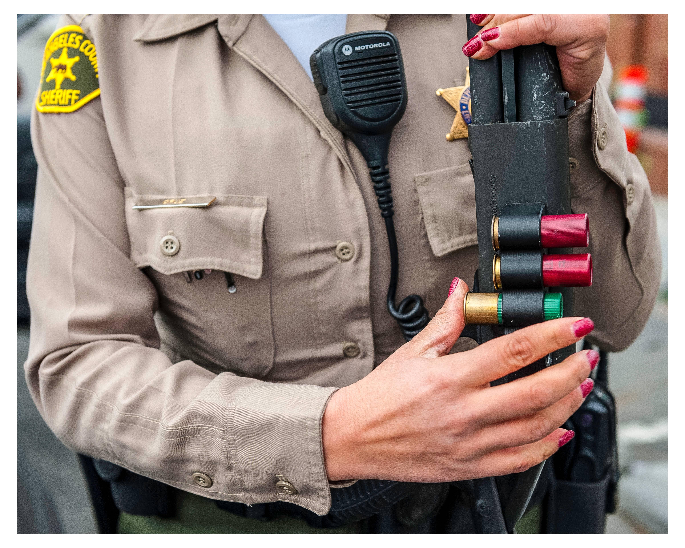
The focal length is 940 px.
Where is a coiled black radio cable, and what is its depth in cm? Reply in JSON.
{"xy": [412, 303], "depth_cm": 81.7}
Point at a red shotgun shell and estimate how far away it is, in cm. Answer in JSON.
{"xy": [565, 231], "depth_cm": 64.4}
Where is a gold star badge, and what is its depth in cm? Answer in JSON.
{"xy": [460, 107], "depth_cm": 81.5}
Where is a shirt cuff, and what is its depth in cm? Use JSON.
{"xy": [279, 445], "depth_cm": 72.6}
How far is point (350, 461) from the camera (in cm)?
70.7
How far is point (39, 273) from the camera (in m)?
0.82
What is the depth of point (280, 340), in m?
0.83
